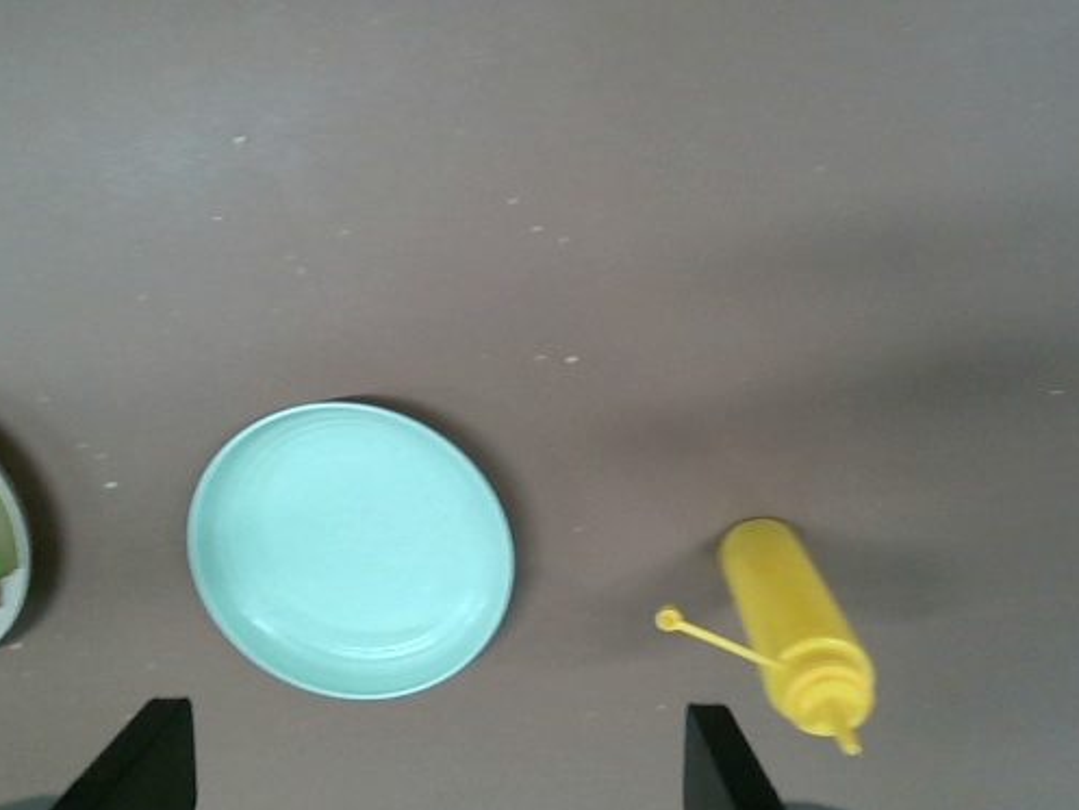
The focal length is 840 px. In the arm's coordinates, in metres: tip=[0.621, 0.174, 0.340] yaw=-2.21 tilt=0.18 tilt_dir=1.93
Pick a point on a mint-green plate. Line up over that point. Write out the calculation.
Mint-green plate: pixel (352, 543)
Where the gripper would land: (537, 363)
Offset right in the picture ≈ -0.117 m
Offset up in the picture ≈ -0.117 m
Picture right, in the arm's axes = (cos(yaw), sin(yaw)) = (cos(-2.21), sin(-2.21)) = (-0.597, -0.803)
Picture up, in the arm's axes = (-sin(yaw), cos(yaw)) = (0.803, -0.597)
Move = offset right × picture right + offset up × picture up = -0.117 × (-0.597, -0.803) + (-0.117) × (0.803, -0.597) = (-0.024, 0.164) m
Goal = tip + move = (0.621, 0.174) + (-0.024, 0.164) = (0.597, 0.338) m
Distance to move = √((-0.024)² + 0.164²) = 0.166 m
Lined up before the move (within 0.02 m)? 0.166 ≥ 0.02, so no
